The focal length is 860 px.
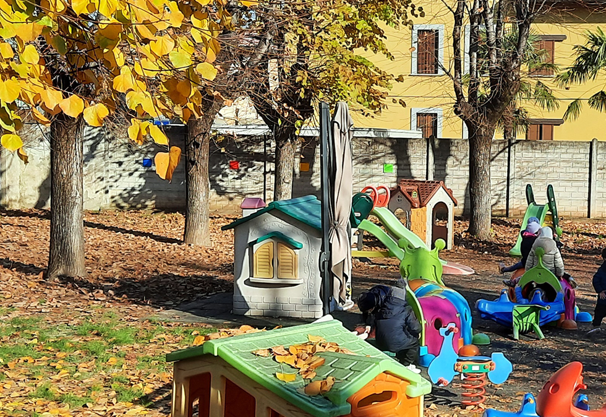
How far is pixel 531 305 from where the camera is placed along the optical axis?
35.4 ft

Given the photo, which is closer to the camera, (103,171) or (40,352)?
(40,352)

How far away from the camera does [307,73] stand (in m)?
17.3

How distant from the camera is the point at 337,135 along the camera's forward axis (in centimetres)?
1049

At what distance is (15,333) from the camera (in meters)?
10.5

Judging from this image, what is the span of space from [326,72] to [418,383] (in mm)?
12877

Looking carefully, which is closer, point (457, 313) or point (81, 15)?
point (81, 15)

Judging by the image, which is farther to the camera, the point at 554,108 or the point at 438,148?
the point at 554,108

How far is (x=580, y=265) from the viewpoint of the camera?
58.2 ft

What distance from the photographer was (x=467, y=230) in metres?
22.3

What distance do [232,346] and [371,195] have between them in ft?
49.0

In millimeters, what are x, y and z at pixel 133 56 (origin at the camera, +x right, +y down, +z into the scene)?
(-1131, -1016, 5694)

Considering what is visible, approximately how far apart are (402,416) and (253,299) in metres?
7.37

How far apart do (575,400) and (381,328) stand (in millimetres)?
1820

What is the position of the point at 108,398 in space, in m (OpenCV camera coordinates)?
(-1.83, 1.78, 8.03)

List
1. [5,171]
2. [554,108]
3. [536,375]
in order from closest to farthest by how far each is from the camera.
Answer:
[536,375] → [5,171] → [554,108]

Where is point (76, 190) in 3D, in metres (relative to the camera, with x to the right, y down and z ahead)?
(-3.67, -0.30, 13.82)

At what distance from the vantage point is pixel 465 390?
332 inches

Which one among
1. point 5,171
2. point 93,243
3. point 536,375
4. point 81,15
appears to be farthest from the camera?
point 5,171

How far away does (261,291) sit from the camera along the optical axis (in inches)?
481

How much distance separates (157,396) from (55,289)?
5804mm

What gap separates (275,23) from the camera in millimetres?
14555

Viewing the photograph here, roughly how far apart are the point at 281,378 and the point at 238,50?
380 inches
